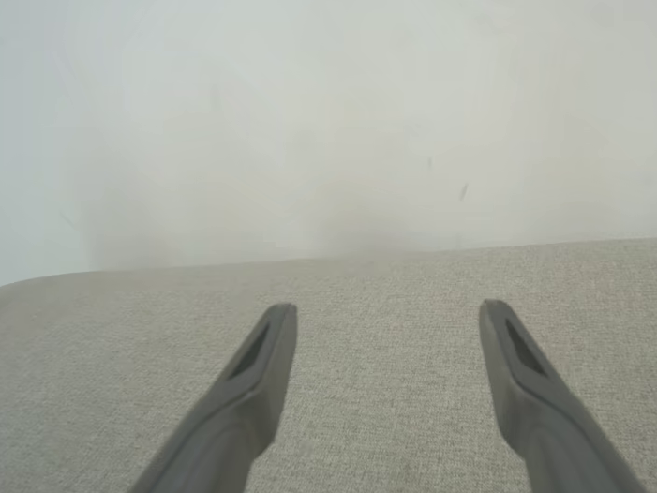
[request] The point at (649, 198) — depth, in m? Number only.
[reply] 0.418
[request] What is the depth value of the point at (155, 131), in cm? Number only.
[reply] 61.2
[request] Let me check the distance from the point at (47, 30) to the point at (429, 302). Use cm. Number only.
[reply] 58.2
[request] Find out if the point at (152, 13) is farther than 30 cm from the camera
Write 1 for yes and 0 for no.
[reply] 1
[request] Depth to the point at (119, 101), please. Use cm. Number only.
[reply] 61.3
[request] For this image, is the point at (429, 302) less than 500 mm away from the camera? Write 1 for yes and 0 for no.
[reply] 1
